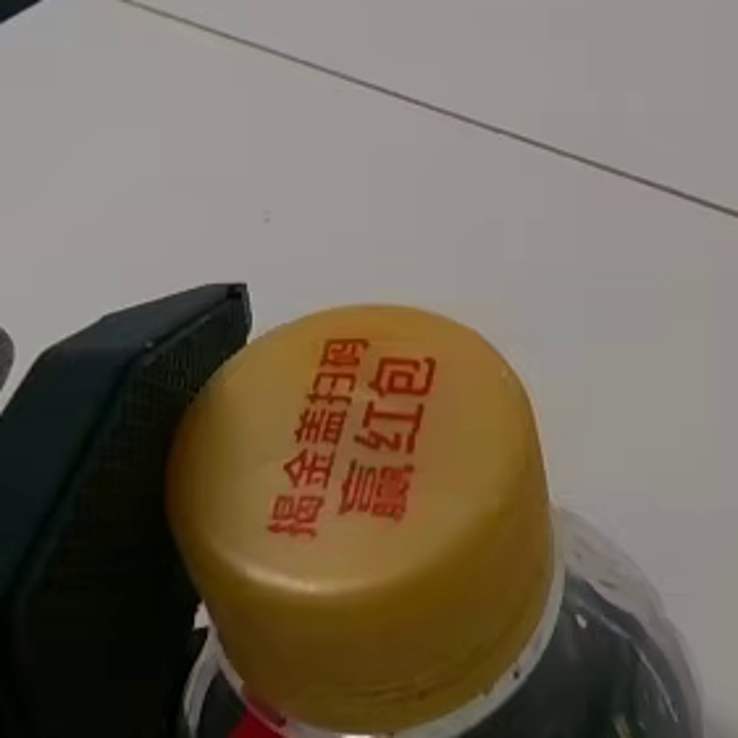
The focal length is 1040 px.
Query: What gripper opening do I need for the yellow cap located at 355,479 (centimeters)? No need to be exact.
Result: 3cm
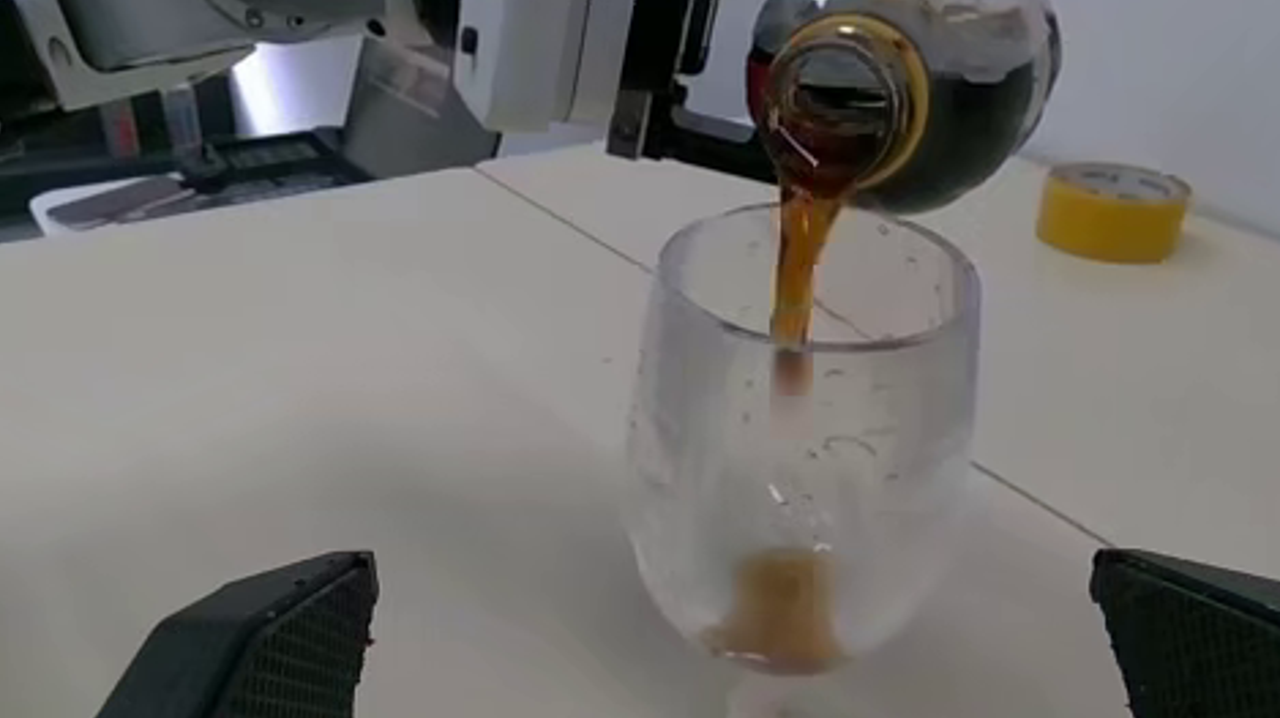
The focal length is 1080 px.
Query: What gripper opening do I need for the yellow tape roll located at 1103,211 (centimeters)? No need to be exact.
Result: 8cm
